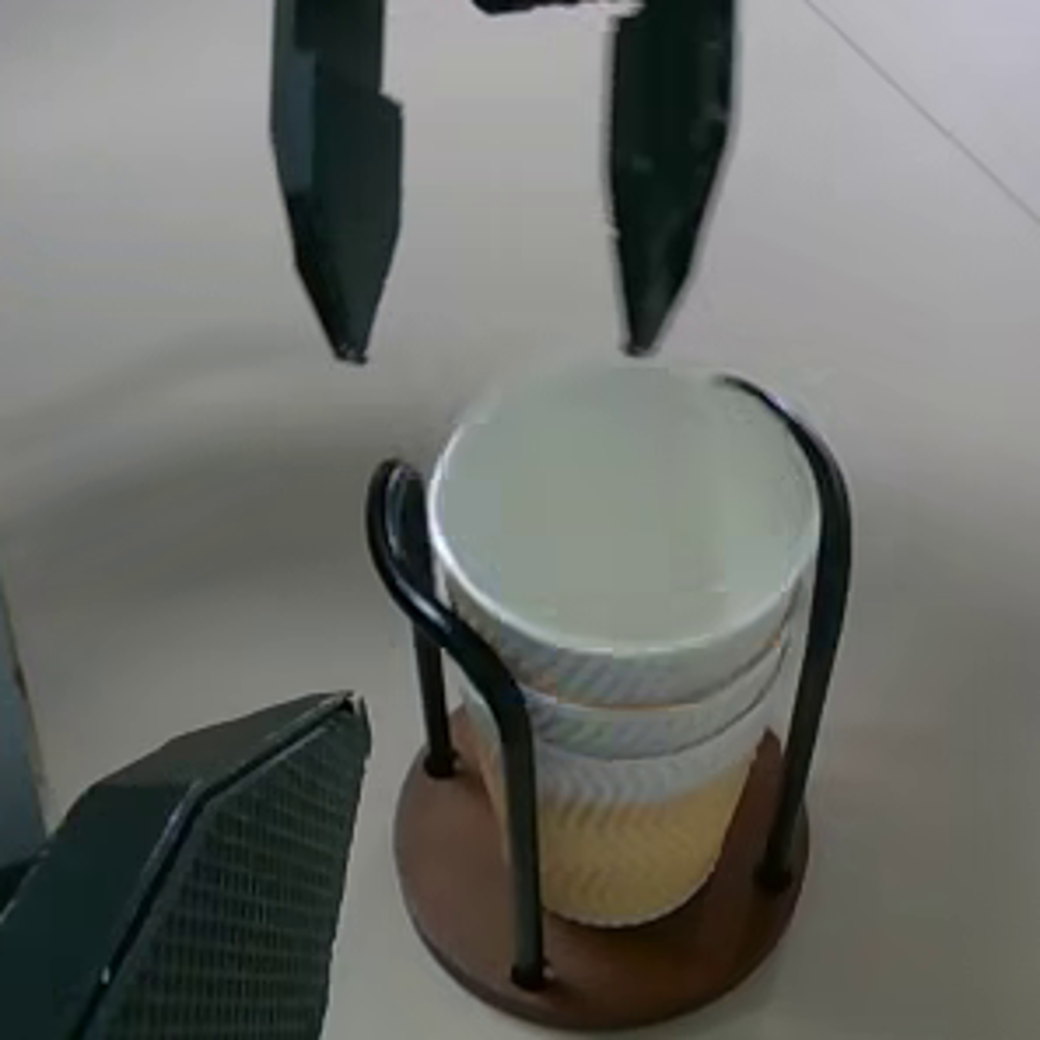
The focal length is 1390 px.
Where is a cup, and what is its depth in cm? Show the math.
Location: (621, 505)
Endpoints: (432, 535), (817, 535)
Size in pixels = 817 - 432 = 385 px
Real size ≈ 6.9 cm
Distance = focal length × real size / size in pixels = 1390 × 6.9 / 385 = 24.9 cm
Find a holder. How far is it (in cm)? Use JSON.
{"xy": [541, 968], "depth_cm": 31.3}
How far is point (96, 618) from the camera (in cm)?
38.0
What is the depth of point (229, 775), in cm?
8.0
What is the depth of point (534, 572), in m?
0.248
